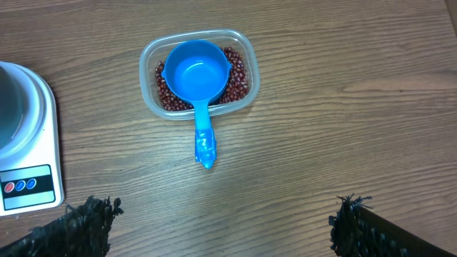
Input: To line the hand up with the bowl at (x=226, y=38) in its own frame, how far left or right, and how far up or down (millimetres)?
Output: It's 3 mm left and 50 mm up.
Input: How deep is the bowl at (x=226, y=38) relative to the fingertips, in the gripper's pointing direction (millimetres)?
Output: Still 287 mm.
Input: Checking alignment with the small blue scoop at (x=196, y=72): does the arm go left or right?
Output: Confirmed: left.
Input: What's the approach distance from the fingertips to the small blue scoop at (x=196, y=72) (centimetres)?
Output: Around 28.7 cm to go.
